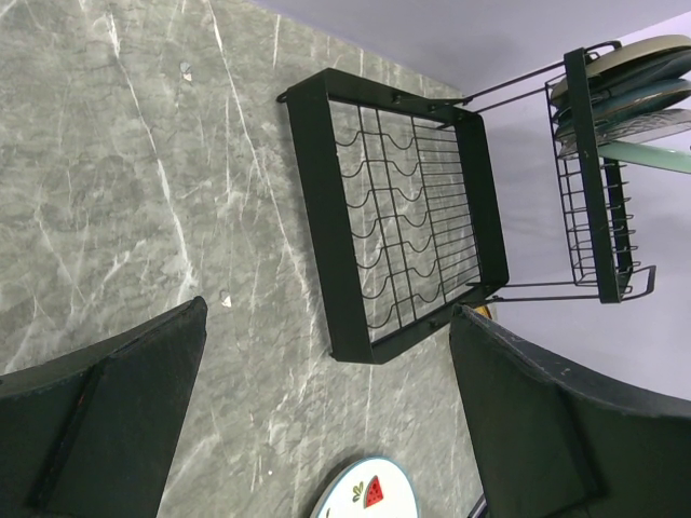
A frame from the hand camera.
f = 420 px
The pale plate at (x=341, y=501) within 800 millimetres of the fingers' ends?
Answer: yes
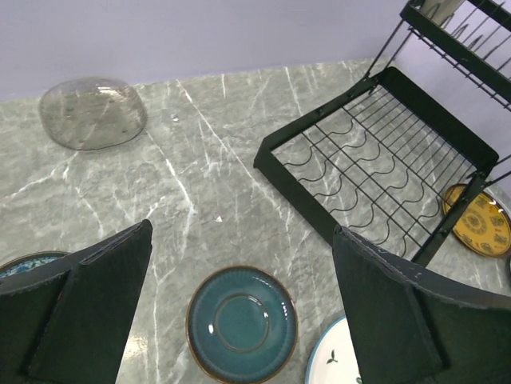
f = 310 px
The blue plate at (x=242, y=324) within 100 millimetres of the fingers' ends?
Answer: no
